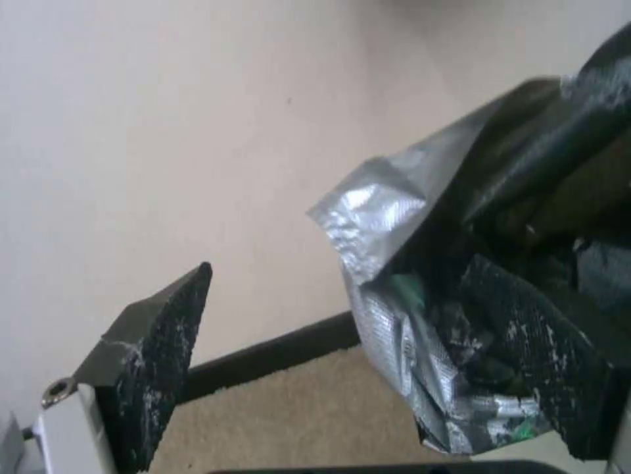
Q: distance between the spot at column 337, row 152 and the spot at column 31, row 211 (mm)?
386 mm
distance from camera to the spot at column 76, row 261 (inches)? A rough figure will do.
17 in
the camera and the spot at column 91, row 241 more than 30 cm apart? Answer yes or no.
yes
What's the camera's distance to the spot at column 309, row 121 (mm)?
393 mm
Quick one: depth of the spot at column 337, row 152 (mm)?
413 mm
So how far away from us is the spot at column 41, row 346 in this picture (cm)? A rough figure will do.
48 cm
